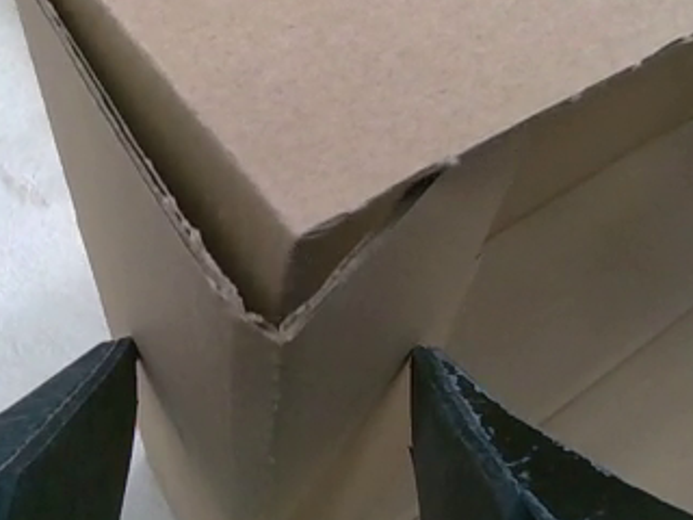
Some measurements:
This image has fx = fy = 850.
Depth to pixel <516, 70>, please. Answer in a sentence.
Pixel <516, 70> sits 3.6 inches from the camera.
Depth to pixel <479, 89>, please. Answer in a sentence.
Pixel <479, 89> sits 3.5 inches from the camera.
Depth to pixel <306, 239>, please. Answer in a sentence.
Pixel <306, 239> sits 3.1 inches from the camera.
Depth to pixel <343, 291>, please. Answer in a sentence.
Pixel <343, 291> sits 3.6 inches from the camera.
Depth to pixel <221, 94>, please. Answer in a sentence.
Pixel <221, 94> sits 3.4 inches from the camera.
Depth to pixel <598, 490>, please. Answer in a sentence.
Pixel <598, 490> sits 3.4 inches from the camera.
How far from pixel <618, 306> is pixel <598, 490>? Answer in a sentence.
The segment joining pixel <598, 490> and pixel <618, 306> has a length of 8.6 inches.
